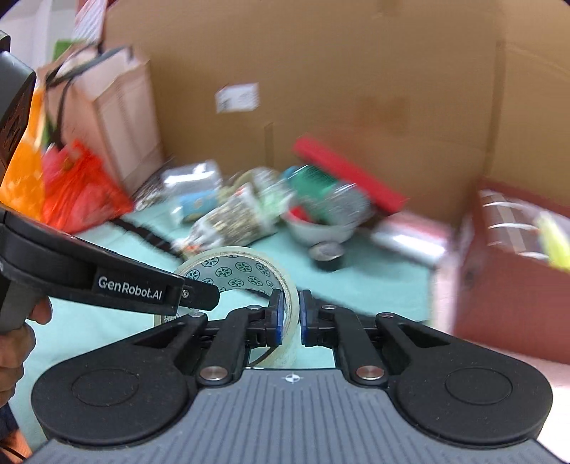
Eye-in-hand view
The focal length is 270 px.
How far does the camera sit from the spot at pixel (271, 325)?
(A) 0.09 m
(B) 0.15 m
(A)
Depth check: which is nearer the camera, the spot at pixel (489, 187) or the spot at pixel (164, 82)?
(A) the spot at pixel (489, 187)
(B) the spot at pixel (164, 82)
(A)
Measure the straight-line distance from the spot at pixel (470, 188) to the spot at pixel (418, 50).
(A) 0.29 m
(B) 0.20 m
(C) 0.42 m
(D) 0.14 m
(B)
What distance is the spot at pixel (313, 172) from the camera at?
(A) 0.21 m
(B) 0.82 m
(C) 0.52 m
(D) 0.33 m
(D)
